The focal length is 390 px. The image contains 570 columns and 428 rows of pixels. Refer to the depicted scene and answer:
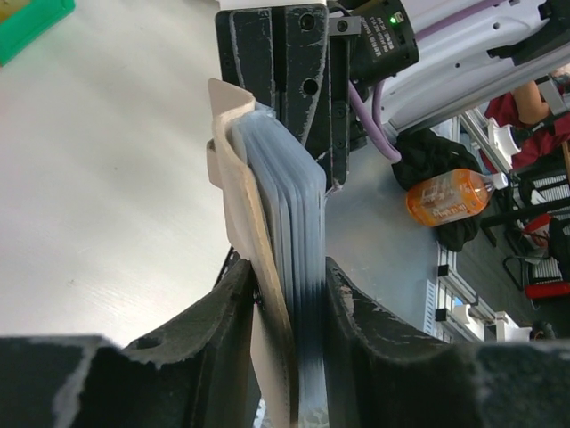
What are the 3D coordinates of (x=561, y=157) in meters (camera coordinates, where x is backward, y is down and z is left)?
(-3.468, -0.520, -2.540)

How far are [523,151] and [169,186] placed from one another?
61.55 inches

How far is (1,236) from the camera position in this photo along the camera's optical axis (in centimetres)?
35.0

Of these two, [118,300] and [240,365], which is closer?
[240,365]

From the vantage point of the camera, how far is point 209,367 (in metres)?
0.065

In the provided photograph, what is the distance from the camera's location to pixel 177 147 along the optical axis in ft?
1.653

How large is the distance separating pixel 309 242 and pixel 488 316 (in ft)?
3.435

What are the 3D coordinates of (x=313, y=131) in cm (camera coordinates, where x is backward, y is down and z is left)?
(-21.4, -4.6, -1.6)

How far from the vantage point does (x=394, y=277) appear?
76.3cm

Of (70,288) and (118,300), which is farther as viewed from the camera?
(118,300)

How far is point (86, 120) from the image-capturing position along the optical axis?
1.420ft

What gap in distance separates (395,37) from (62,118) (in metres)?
0.351

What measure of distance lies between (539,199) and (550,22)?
4.483 metres

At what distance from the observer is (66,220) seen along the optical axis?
0.390 metres

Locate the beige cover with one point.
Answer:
(240, 192)

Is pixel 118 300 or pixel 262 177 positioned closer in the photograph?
pixel 262 177

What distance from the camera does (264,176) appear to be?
103 millimetres

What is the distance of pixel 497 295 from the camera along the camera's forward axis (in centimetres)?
334.9
